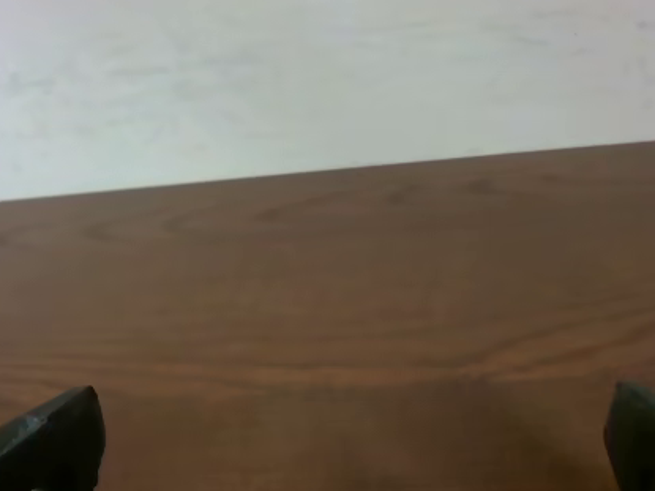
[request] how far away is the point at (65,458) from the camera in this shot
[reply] The camera is 8.8 centimetres from the point at (65,458).
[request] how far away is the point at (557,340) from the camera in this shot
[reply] The camera is 32.7 centimetres from the point at (557,340).
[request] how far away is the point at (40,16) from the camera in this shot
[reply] The camera is 54.8 centimetres from the point at (40,16).
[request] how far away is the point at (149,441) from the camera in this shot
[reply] The camera is 30.8 centimetres from the point at (149,441).
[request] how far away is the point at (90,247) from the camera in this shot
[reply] The camera is 52.7 centimetres from the point at (90,247).
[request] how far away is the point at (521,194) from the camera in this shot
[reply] The camera is 49.5 centimetres from the point at (521,194).
